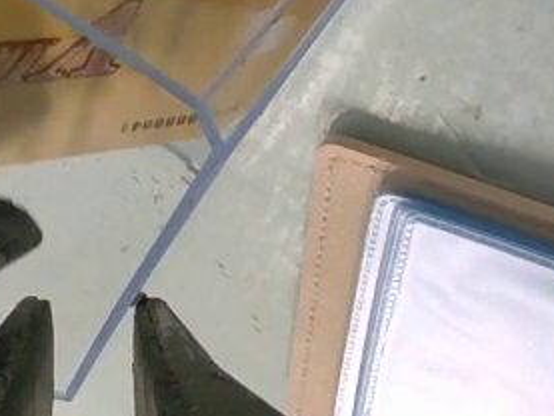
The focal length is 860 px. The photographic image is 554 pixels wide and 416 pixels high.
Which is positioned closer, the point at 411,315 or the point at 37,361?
the point at 37,361

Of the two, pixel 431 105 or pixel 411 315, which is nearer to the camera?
pixel 431 105

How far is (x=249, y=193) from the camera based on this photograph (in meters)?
0.19

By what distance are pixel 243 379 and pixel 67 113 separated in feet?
0.45

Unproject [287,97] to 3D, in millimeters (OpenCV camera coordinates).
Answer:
(1, -21, 170)

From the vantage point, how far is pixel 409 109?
159mm

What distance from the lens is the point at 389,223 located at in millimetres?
177

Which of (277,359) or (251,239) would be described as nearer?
(251,239)

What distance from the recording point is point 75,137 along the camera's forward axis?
0.13m

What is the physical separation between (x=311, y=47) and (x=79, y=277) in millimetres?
127

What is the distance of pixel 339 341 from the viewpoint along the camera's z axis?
8.40 inches

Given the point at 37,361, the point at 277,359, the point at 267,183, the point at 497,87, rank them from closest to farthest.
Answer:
the point at 37,361 → the point at 497,87 → the point at 267,183 → the point at 277,359

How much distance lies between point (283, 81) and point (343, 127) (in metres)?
0.01

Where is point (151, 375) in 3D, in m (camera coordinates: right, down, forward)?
(-0.016, 0.020, 0.104)

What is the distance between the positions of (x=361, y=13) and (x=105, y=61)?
4.8 centimetres

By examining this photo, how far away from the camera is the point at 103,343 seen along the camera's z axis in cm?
27.4

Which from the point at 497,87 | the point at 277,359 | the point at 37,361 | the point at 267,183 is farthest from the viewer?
the point at 277,359

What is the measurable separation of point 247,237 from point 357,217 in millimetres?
32

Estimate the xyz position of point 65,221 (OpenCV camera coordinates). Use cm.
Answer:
(-6.0, 0.4, 23.8)

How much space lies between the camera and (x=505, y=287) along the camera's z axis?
17.3cm

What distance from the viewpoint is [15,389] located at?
0.311ft

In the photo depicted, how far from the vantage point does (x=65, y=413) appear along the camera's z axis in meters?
0.34

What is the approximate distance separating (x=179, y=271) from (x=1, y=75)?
12.1 cm
